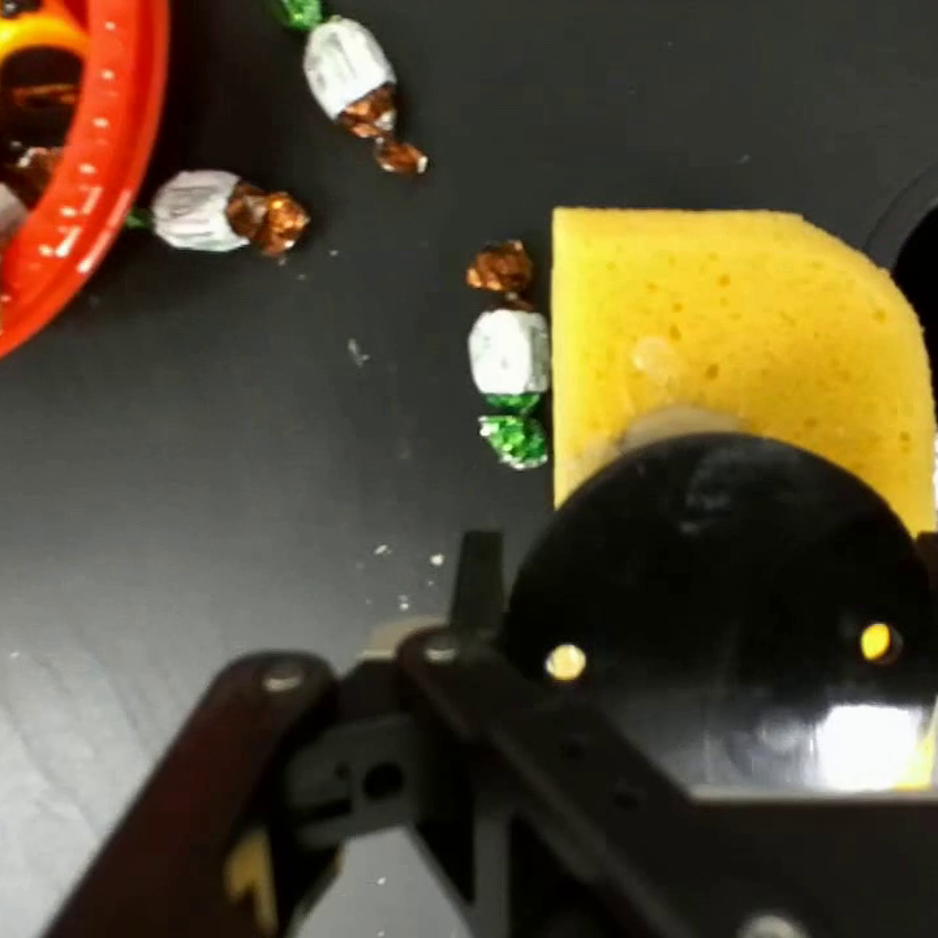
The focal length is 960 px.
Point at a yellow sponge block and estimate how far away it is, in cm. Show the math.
Location: (727, 317)
Edge pixels: (554, 359), (929, 376)
Span in pixels = √((929 − 554)² + (376 − 359)²) = 375 px
True span ≈ 6.5 cm
Depth = focal length × true span / span in pixels = 960 × 6.5 / 375 = 16.6 cm
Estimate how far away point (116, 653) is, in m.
0.283
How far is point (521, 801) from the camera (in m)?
0.090
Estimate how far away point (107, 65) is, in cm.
21.2
